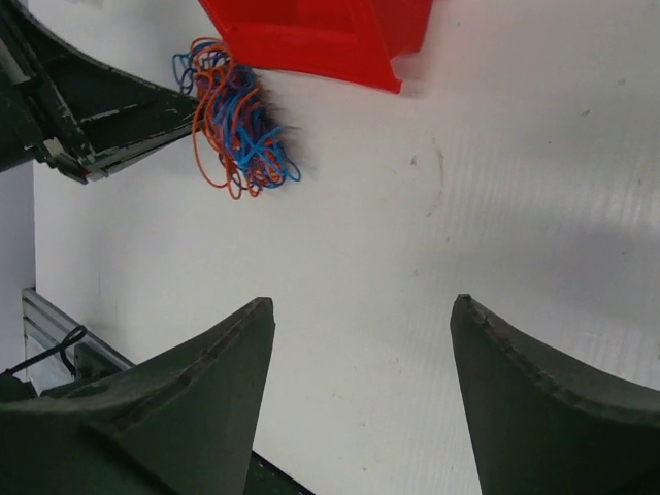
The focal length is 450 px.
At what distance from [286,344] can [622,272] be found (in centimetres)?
21.5

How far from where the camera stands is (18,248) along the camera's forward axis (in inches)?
26.97

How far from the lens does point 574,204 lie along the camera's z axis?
185 mm

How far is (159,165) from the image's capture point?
0.403 meters

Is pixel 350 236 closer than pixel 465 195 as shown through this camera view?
No

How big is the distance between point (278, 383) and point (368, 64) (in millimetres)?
224

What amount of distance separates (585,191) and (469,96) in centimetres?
7.2

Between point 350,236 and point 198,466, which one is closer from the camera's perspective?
point 198,466

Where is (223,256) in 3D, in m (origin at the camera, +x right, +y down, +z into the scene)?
(-0.084, 0.006, 0.355)

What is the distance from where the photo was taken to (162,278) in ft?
1.378

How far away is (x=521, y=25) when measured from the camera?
0.635 ft

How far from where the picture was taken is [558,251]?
0.628 feet

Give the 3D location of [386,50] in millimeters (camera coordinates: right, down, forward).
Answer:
(25, -88, 196)

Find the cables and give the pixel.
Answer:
[235, 118]

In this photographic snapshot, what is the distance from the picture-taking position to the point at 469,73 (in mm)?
212

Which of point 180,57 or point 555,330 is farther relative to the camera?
point 180,57

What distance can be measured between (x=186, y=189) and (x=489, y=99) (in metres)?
0.262

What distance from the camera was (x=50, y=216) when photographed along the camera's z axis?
0.588 m
